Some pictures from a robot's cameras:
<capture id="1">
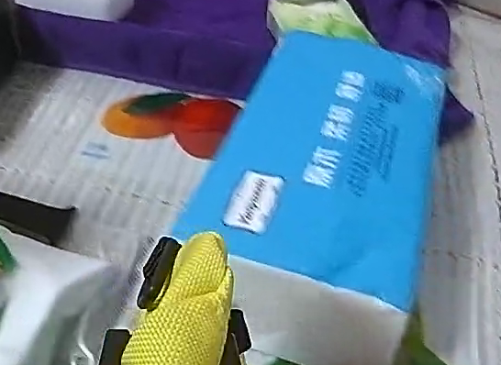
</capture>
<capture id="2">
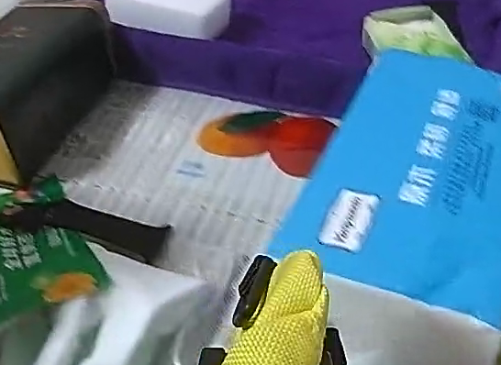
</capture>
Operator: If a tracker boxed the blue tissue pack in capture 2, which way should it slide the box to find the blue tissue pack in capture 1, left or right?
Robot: left
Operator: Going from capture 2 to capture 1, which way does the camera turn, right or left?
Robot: right
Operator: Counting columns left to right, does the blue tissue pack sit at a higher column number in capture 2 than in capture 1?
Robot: yes
